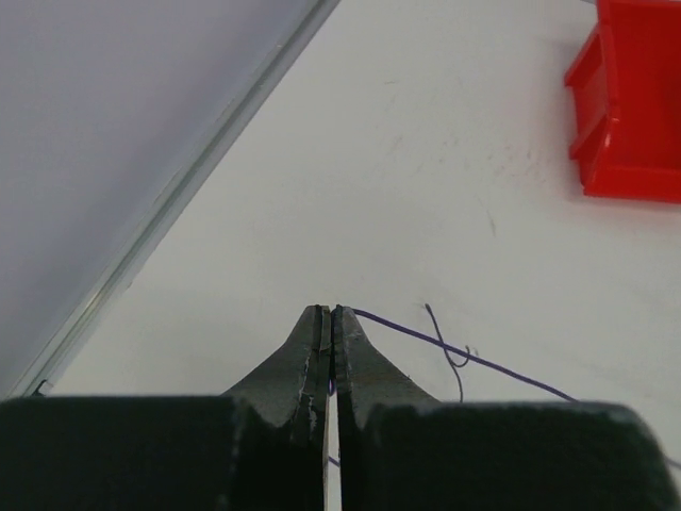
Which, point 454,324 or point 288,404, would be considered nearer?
point 288,404

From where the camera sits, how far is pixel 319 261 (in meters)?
0.408

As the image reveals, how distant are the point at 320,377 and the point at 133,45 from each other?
0.394m

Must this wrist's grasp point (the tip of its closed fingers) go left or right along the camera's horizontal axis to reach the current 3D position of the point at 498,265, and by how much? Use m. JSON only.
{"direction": "right", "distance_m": 0.139}

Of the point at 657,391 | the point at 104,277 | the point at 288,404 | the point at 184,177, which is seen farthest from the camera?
the point at 184,177

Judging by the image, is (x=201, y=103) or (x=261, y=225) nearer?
(x=261, y=225)

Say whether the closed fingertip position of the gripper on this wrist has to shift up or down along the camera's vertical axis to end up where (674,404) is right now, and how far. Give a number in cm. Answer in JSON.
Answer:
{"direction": "down", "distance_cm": 9.4}

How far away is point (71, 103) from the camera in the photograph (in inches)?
14.04

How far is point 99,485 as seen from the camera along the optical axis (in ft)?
0.099

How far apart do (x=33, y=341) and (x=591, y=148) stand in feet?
1.722

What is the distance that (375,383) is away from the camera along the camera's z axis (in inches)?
3.31

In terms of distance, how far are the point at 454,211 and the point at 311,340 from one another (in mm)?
338

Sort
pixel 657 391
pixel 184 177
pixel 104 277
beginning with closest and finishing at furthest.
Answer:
pixel 657 391 < pixel 104 277 < pixel 184 177

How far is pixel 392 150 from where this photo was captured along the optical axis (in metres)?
0.452

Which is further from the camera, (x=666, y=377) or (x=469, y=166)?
(x=469, y=166)

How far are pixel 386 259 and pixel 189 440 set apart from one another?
378 millimetres

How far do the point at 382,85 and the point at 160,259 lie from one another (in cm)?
28.3

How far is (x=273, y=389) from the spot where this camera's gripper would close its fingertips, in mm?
68

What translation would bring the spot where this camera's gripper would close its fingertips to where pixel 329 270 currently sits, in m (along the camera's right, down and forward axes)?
(-0.008, -0.006, 0.255)

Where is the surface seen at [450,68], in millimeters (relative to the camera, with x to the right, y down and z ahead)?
(117, -198, 492)

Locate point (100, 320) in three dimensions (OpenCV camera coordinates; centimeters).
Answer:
(-20.7, 5.6, 39.5)

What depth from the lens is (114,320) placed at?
393mm

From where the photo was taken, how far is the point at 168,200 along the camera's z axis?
1.494 ft

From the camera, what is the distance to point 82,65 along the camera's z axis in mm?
351

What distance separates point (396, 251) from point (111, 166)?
0.269 meters

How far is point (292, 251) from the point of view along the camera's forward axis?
0.413 metres

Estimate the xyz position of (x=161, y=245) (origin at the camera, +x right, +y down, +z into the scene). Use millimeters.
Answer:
(-164, -9, 421)
